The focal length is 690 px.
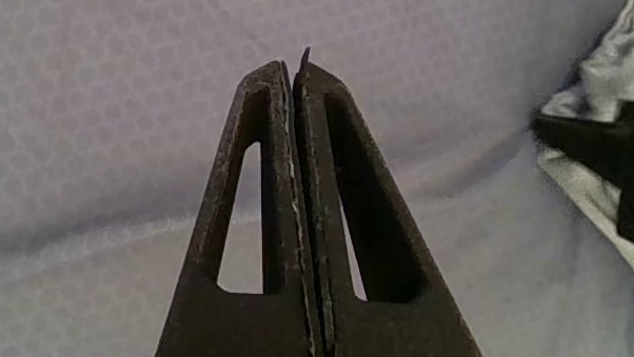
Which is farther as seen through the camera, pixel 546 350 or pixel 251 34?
pixel 546 350

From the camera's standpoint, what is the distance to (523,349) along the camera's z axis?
1.157 feet

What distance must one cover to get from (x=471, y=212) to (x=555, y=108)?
0.062 m

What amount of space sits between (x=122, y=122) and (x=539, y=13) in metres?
0.196

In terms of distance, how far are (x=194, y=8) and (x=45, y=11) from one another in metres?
0.054

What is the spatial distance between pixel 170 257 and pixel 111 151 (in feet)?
0.165

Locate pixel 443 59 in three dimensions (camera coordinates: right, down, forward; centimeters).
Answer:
(5.4, -5.2, 30.3)

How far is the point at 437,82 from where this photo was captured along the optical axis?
303 millimetres

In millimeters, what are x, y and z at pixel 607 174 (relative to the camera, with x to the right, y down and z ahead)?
(116, -3, 294)

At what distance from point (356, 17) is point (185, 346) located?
22.2 cm

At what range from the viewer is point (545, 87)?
332 millimetres

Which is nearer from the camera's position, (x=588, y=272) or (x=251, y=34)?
(x=251, y=34)

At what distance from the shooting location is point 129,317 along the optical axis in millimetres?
264

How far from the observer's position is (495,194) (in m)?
0.327

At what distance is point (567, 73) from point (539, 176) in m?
0.051

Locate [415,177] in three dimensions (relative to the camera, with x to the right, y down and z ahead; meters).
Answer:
(0.041, -0.001, 0.305)

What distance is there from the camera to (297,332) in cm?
8.1

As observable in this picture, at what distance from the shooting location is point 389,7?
28.5 cm

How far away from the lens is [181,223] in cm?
27.0

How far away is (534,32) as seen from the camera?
0.322m
